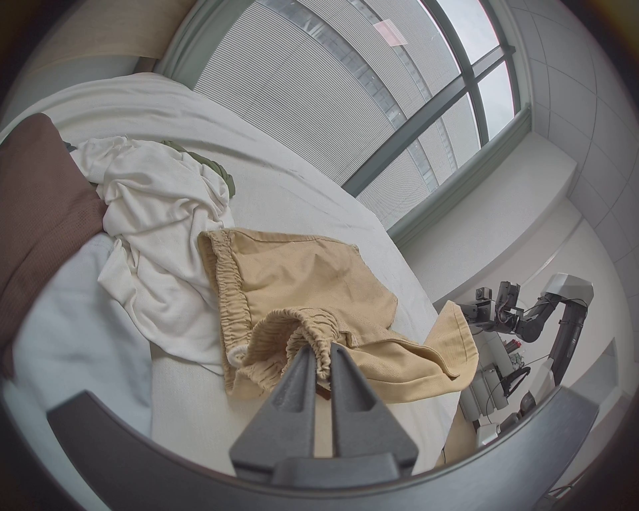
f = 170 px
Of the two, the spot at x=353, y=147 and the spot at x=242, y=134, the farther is the spot at x=353, y=147.
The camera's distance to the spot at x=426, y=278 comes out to 1.747 meters.
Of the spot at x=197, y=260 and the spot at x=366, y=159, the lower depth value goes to the spot at x=197, y=260.
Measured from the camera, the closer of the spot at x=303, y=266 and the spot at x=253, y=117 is the spot at x=303, y=266.
